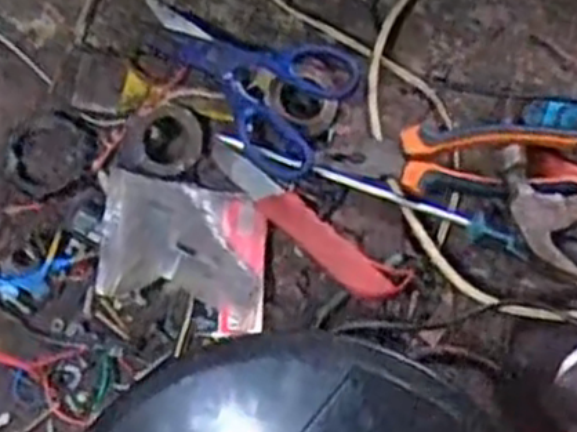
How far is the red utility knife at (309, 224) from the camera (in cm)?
68.8
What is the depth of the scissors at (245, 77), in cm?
71.6
